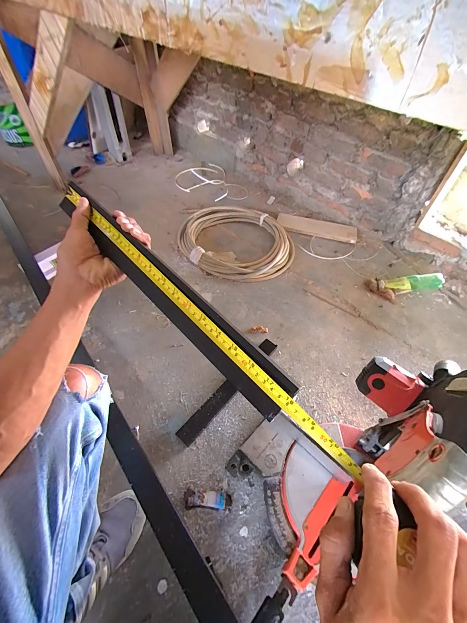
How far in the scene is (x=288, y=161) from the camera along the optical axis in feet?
4.18

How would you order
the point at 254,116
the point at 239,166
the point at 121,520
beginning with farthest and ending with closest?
the point at 239,166 → the point at 254,116 → the point at 121,520

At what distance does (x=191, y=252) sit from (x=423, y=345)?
2.840ft

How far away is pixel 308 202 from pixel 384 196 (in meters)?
0.34

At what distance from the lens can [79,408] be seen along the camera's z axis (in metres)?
0.39

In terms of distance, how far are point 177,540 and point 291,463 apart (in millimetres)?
266

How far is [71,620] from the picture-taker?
0.41 m

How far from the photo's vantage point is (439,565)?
0.15 m

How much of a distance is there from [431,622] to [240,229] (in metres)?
1.19

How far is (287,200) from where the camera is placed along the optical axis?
1.36 m

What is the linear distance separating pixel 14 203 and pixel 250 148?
1.12 metres

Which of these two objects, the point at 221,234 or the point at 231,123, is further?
the point at 231,123

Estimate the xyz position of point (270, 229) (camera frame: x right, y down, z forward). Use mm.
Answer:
(158, -346, 1156)

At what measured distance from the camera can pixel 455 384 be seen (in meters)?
0.42

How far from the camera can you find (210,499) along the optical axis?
1.926 ft

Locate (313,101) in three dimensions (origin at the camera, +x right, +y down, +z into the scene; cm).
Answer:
(30.3, -79.3, 103.5)

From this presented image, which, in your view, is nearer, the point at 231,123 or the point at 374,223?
the point at 374,223

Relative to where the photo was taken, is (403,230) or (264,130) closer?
(403,230)

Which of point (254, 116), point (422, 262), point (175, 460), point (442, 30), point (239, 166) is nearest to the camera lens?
point (442, 30)

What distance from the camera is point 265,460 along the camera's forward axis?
0.59 meters

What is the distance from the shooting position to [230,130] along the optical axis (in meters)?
1.36

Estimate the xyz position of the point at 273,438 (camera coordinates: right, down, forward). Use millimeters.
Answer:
(91, 289, 611)

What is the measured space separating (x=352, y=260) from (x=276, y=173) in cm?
58.7
